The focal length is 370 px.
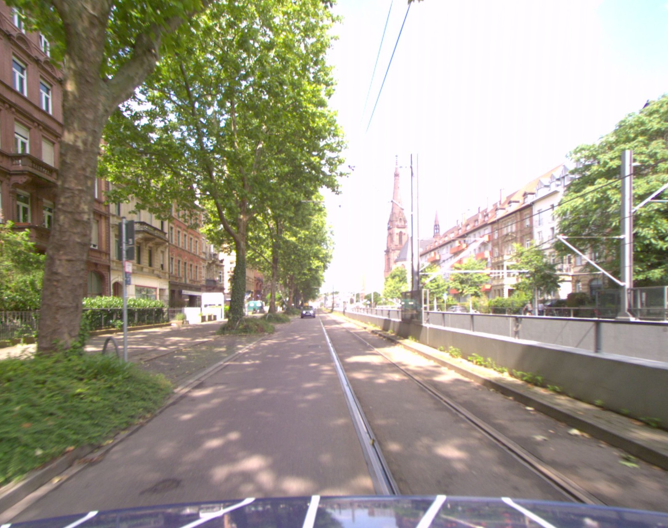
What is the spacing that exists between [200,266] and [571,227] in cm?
4306

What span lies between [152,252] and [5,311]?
24.0 meters

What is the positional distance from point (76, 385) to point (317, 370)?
5.45 metres

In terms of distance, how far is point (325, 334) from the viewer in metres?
20.3

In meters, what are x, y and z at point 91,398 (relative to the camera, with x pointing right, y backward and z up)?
(-3.27, -4.65, -1.80)

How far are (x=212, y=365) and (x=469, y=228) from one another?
74.4m

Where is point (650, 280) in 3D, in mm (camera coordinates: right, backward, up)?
(23761, -29236, -1418)

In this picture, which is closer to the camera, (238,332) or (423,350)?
(423,350)

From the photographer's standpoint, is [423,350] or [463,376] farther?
[423,350]

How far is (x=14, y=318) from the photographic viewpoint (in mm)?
11729

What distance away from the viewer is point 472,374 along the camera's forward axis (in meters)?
7.72

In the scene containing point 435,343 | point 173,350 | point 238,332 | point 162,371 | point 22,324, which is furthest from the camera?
point 238,332

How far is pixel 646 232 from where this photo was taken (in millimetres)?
25072

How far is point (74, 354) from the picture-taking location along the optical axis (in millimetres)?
5677

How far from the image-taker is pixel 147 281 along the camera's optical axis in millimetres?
34217

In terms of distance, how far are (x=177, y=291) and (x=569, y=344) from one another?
38347mm

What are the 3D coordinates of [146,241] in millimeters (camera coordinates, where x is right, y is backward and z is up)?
(-17592, -34466, 2050)

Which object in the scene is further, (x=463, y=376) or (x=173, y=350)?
(x=173, y=350)

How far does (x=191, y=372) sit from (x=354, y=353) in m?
5.30

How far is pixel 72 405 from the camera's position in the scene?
4.02 m

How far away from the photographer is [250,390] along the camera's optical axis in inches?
280

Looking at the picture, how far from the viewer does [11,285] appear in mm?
14347

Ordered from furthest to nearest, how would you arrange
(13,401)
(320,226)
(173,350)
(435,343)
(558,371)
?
(320,226) > (173,350) > (435,343) > (558,371) > (13,401)
